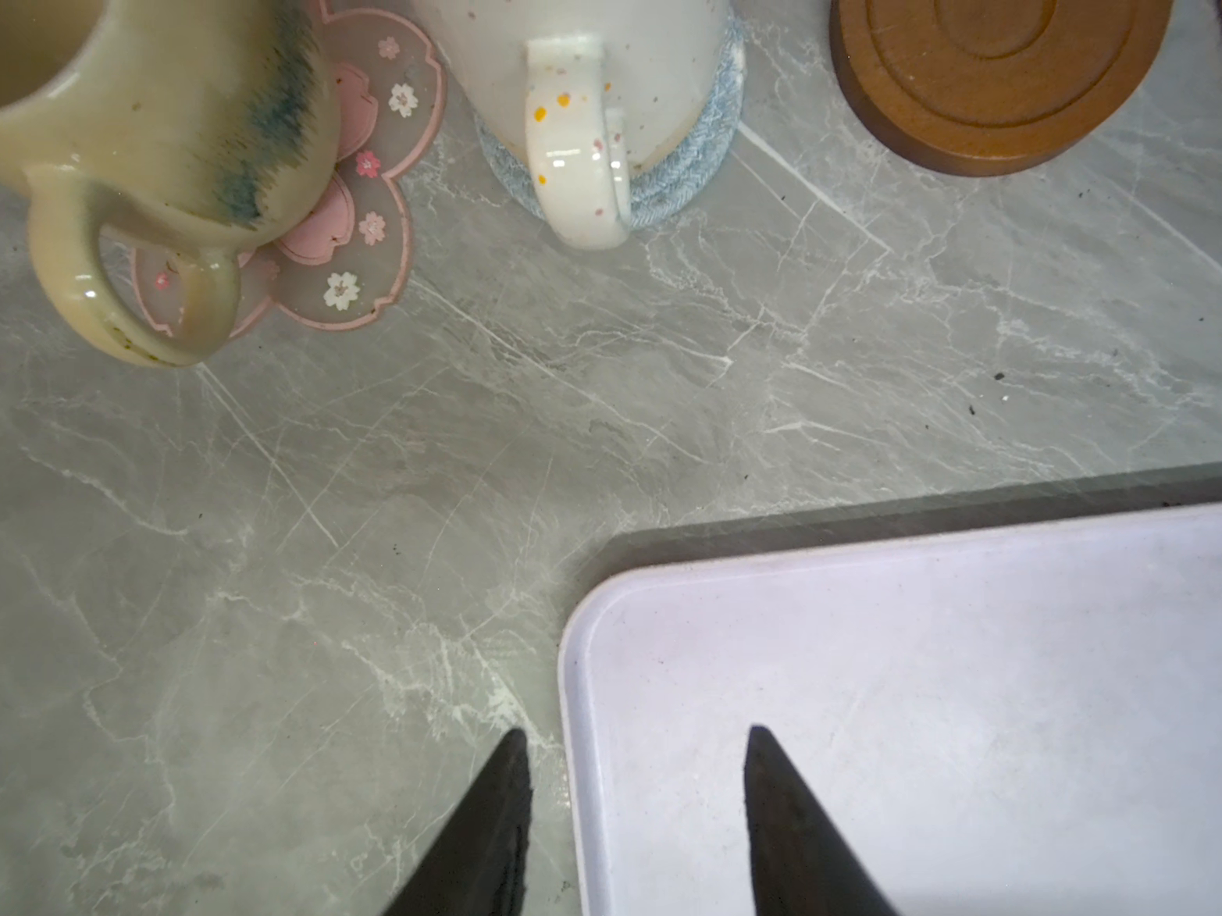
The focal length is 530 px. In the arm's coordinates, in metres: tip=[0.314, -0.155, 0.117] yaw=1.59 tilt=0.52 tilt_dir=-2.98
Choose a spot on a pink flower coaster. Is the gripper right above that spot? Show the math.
Pink flower coaster: pixel (330, 271)
Going straight down, the gripper lands at: (653, 620)
Offset right in the image ~ -0.129 m
Offset up in the image ~ 0.127 m
Image right, in the arm's axes = (cos(yaw), sin(yaw)) = (cos(1.59), sin(1.59)) = (-0.019, 1.000)
Image up, in the arm's axes = (-sin(yaw), cos(yaw)) = (-1.000, -0.019)
Move = offset right * image right + offset up * image up = -0.129 * (-0.019, 1.000) + 0.127 * (-1.000, -0.019) = (-0.125, -0.131) m
Target = tip + move = (0.314, -0.155) + (-0.125, -0.131) = (0.189, -0.286) m
Distance to move = sqrt((-0.125)**2 + (-0.131)**2) = 0.181 m
Lined up (within 0.02 m)? 0.181 >= 0.02, so no
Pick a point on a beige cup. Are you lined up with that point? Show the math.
Beige cup: pixel (153, 115)
Going straight down, the gripper lands at: (653, 620)
Offset right in the image ~ -0.124 m
Offset up in the image ~ 0.135 m
Image right, in the arm's axes = (cos(yaw), sin(yaw)) = (cos(1.59), sin(1.59)) = (-0.019, 1.000)
Image up, in the arm's axes = (-sin(yaw), cos(yaw)) = (-1.000, -0.019)
Move = offset right * image right + offset up * image up = -0.124 * (-0.019, 1.000) + 0.135 * (-1.000, -0.019) = (-0.133, -0.127) m
Target = tip + move = (0.314, -0.155) + (-0.133, -0.127) = (0.181, -0.282) m
Distance to move = sqrt((-0.133)**2 + (-0.127)**2) = 0.184 m
Lined up (within 0.02 m)? 0.184 >= 0.02, so no
